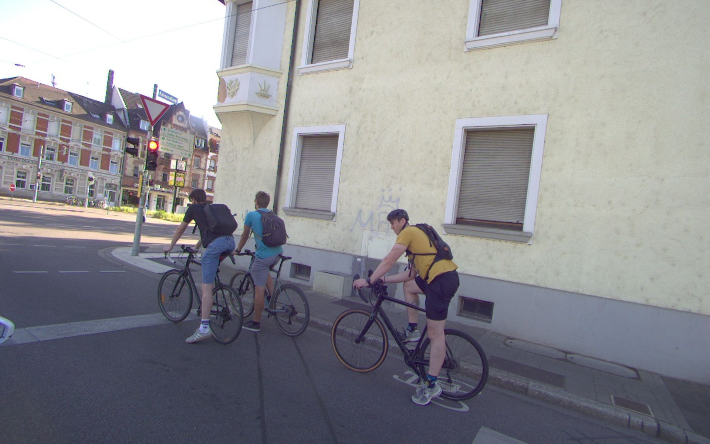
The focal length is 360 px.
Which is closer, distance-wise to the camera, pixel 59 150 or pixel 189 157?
pixel 189 157

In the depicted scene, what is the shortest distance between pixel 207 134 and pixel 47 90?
22.9 metres

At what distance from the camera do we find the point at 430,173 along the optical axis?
7.06 m

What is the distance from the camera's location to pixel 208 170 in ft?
219

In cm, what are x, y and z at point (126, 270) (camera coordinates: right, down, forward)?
(-521, 84, 826)

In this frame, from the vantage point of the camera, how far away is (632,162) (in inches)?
214

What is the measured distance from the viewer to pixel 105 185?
5279cm

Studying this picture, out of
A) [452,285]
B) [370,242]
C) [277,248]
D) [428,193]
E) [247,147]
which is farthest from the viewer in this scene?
[247,147]

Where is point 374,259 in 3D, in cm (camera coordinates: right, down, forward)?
(38, 56, 754)

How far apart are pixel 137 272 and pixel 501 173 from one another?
7998mm

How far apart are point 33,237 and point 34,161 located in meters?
46.6

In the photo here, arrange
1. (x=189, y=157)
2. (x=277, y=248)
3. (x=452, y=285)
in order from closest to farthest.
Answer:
(x=452, y=285) < (x=277, y=248) < (x=189, y=157)

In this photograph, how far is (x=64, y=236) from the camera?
12.6m

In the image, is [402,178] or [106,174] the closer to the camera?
[402,178]

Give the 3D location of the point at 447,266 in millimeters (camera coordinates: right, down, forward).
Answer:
(884, 321, 3558)

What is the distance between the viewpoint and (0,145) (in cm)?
4725

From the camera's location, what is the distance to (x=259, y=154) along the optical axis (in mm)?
9495

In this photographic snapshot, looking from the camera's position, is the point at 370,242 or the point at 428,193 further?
the point at 370,242

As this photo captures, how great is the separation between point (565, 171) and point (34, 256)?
11018 mm

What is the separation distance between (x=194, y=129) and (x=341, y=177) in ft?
220

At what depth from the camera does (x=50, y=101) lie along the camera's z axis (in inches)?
1870

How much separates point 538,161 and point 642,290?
2370 millimetres

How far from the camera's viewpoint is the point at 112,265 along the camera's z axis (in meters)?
8.65
